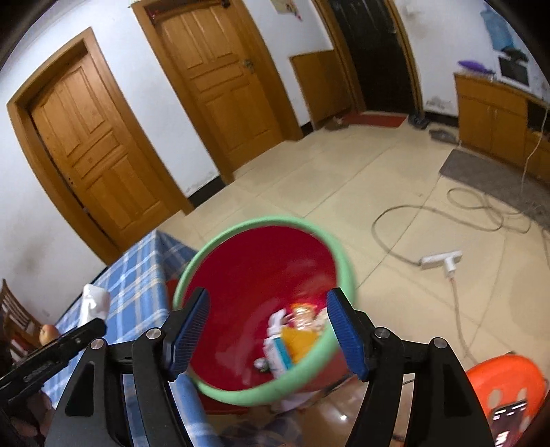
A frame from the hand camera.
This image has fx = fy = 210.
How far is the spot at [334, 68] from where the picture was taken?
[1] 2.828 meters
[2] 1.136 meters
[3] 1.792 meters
3
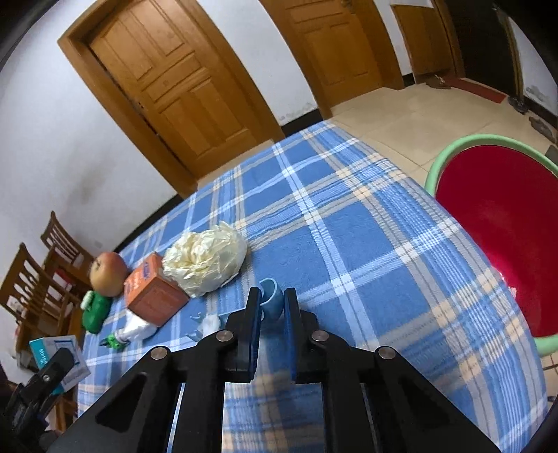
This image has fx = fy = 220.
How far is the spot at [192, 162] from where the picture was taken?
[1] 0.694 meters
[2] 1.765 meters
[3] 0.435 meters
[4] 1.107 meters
2
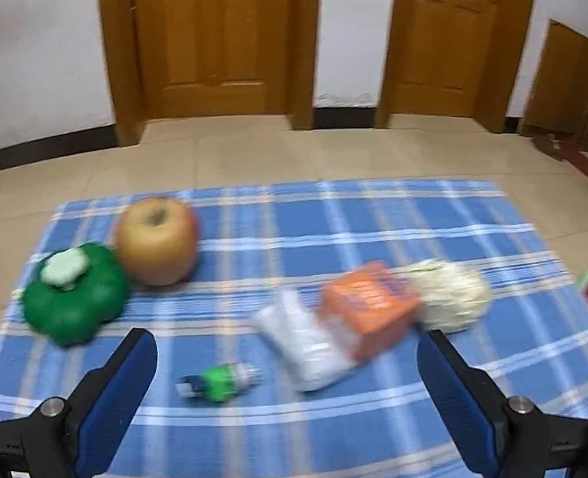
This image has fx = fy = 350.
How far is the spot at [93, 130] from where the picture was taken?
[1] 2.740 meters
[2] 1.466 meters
2
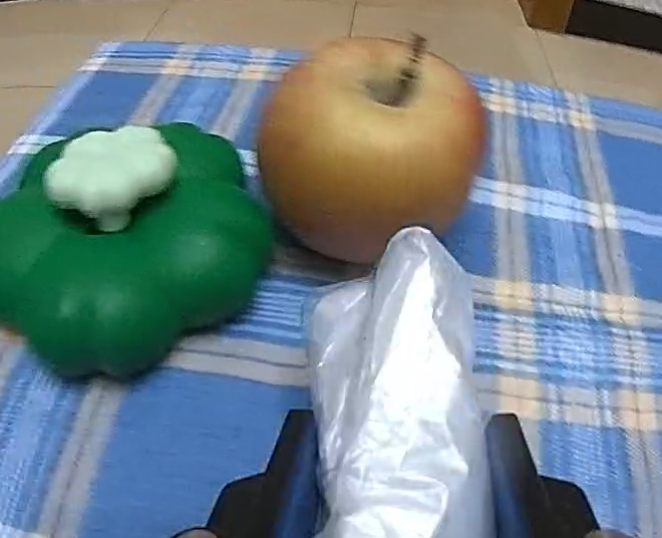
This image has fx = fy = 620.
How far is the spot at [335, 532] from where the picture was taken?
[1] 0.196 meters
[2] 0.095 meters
2
